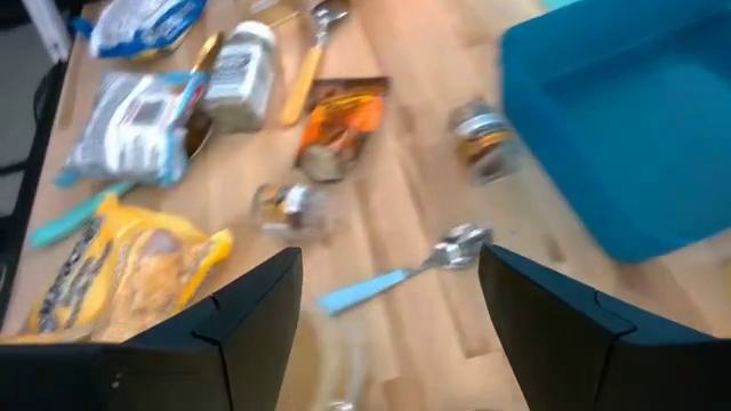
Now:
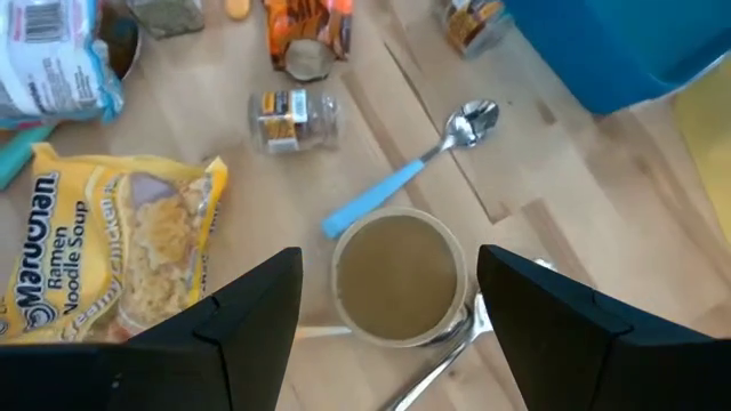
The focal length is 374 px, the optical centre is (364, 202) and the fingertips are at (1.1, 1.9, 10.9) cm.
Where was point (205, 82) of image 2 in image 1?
[247, 171]
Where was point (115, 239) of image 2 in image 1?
[117, 276]
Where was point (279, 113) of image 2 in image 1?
[275, 201]
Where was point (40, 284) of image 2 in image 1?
[58, 299]
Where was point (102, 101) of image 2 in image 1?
[164, 171]
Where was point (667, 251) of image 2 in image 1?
out of view
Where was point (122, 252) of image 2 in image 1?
[116, 289]
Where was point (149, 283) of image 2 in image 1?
[124, 321]
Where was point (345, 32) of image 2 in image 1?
[359, 145]
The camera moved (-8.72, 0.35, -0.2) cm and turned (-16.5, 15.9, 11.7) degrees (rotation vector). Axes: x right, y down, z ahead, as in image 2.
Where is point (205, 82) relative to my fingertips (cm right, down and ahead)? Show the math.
In image 1: (247, 171)
Lens distortion: small
Without the rotation = (247, 171) rotated by (16.5, -15.9, -11.7) degrees = (88, 86)
Shift in x = 88 - 205 = -117 px
Pixels from centre = 88 - 364 = -276 px
Depth = (focal length * move right - pixels from centre * move ahead) / shift = (374 * (-8.72) - (-276) * (-0.2)) / (-117) = (-3261.28 - 55.2) / (-117) = -3316.48 / (-117) = 28.3 cm
Right of the camera: about -12.2 cm
Down from the camera: about -9.2 cm
From the fingertips = (right, down, depth) - fingertips = (-12.2, -9.2, 28.3) - (1.1, 1.9, 10.9) = (-13.3, -11.1, 17.4) cm
Between the fingers? no
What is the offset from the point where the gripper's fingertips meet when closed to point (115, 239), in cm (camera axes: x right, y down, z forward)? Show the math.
In image 1: (117, 276)
Lens distortion: small
Without the rotation = (117, 276) rotated by (16.5, -15.9, -11.7) degrees = (-39, 244)
Shift in x = -39 - 115 = -154 px
Pixels from centre = -39 - 364 = -403 px
Depth = (focal length * move right - pixels from centre * move ahead) / shift = (374 * (-8.72) - (-403) * (-0.2)) / (-154) = (-3261.28 - 80.6) / (-154) = -3341.88 / (-154) = 21.7 cm
Right of the camera: about -14.6 cm
Down from the camera: about 2.1 cm
From the fingertips = (right, down, depth) - fingertips = (-14.6, 2.1, 21.7) - (1.1, 1.9, 10.9) = (-15.7, 0.2, 10.8) cm
Between the fingers? no
